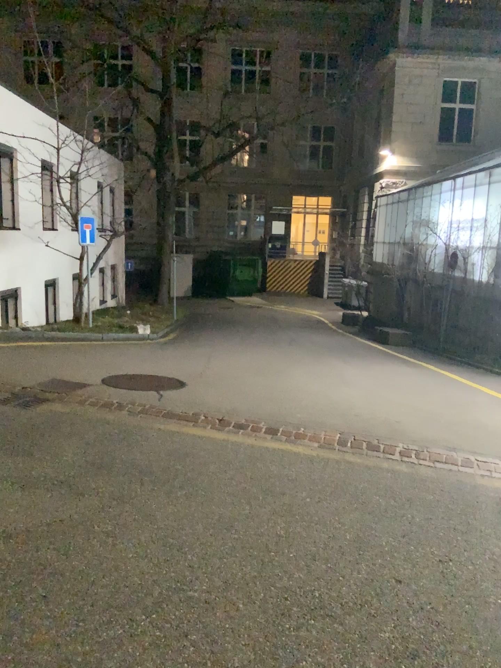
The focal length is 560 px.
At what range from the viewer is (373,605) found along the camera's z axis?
8.71 ft

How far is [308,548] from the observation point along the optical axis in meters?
3.11

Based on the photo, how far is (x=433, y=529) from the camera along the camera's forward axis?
342 centimetres

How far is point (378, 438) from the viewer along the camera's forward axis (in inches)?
193

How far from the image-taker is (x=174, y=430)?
487cm

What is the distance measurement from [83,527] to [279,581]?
1.16 meters

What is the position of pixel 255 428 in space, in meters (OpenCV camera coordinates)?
(0.06, 0.91, 4.99)

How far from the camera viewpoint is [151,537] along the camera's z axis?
310cm

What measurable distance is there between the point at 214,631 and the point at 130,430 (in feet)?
8.41

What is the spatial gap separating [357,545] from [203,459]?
1512mm

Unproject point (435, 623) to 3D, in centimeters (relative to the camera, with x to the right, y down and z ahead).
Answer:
(86, 137, 256)

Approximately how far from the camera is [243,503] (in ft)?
11.8

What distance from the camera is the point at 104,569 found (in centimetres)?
278

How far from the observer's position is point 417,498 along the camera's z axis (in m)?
3.84

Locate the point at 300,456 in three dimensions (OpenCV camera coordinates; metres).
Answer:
(0.41, 1.05, 4.50)

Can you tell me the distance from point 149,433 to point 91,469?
88cm
